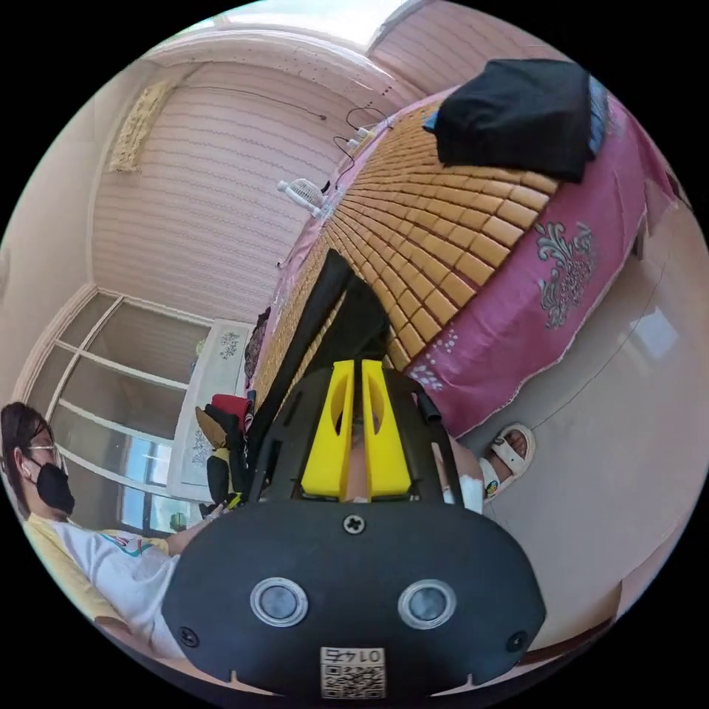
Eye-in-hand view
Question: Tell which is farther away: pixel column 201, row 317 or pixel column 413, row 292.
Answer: Pixel column 201, row 317.

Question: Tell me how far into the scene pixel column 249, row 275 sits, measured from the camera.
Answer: ~204.9cm.

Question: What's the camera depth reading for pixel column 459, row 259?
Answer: ~20.0cm.

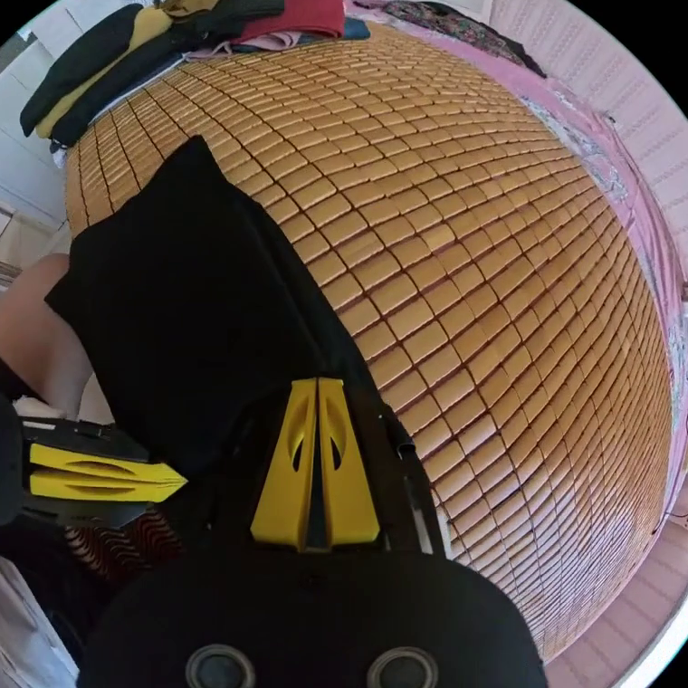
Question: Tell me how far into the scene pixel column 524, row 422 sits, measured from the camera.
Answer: ~20.5cm.

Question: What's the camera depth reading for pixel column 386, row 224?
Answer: ~22.5cm.

